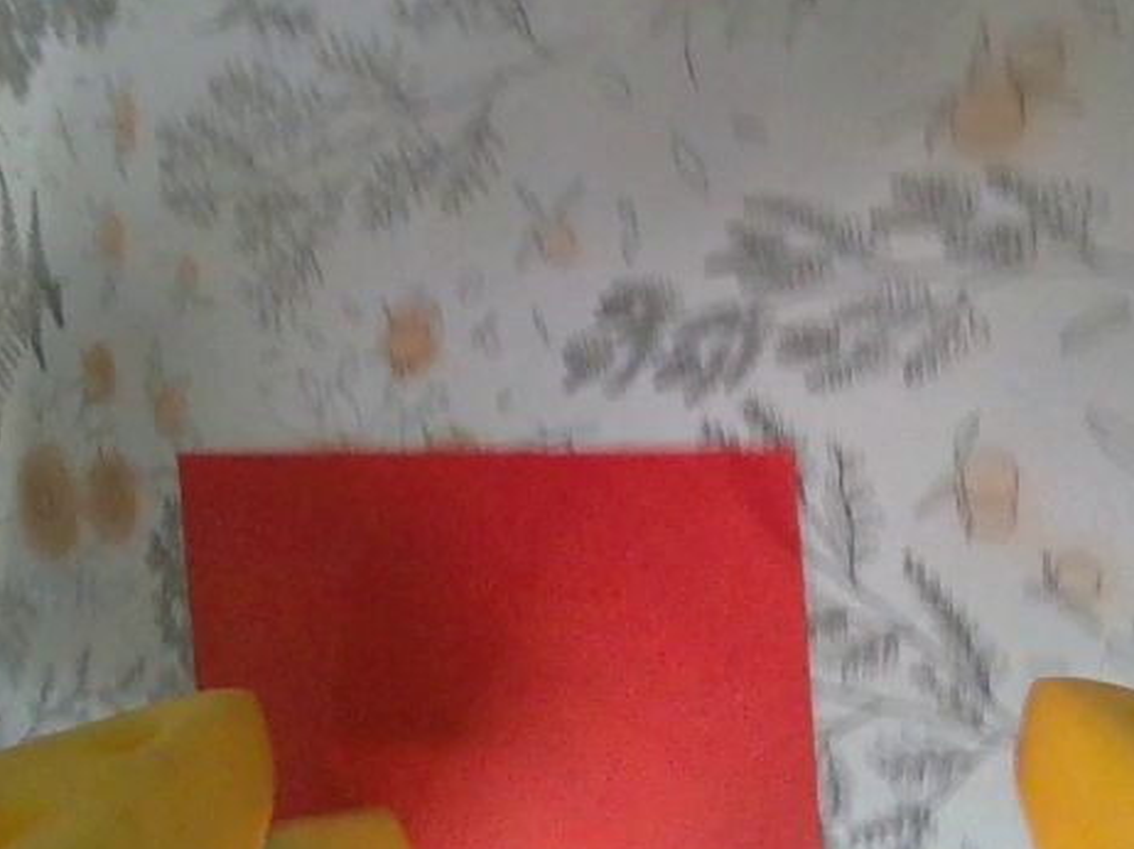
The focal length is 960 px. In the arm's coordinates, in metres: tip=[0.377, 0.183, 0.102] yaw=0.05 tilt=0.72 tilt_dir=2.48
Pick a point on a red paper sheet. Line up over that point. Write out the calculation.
Red paper sheet: at (531, 651)
Where the gripper would land: (919, 570)
Error right in the image ≈ -0.086 m
Error up in the image ≈ -0.027 m
Image right, in the arm's axes = (cos(yaw), sin(yaw)) = (cos(0.05), sin(0.05)) = (0.999, 0.050)
Image up, in the arm's axes = (-sin(yaw), cos(yaw)) = (-0.050, 0.999)
Move = error right × image right + error up × image up = -0.086 × (0.999, 0.050) + (-0.027) × (-0.050, 0.999) = (-0.085, -0.031) m
Target = tip + move = (0.377, 0.183) + (-0.085, -0.031) = (0.292, 0.152) m
Length of the move = √((-0.085)² + (-0.031)²) = 0.090 m
Lined up already (within 0.02 m)? 0.090 ≥ 0.02, so no
